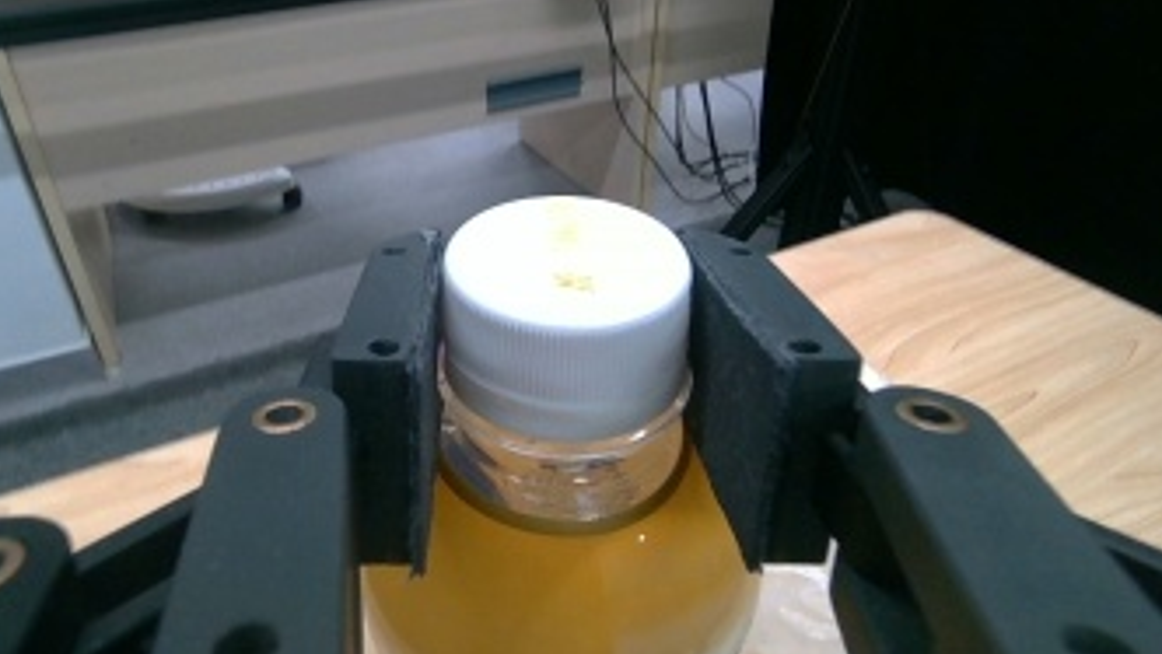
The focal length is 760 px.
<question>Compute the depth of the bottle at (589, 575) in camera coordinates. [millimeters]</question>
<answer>79 mm</answer>
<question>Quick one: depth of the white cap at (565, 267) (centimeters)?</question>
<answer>8.7 cm</answer>
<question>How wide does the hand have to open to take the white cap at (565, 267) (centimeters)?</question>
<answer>2.7 cm</answer>
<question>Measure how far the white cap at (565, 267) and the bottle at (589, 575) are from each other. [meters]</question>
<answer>0.033 m</answer>
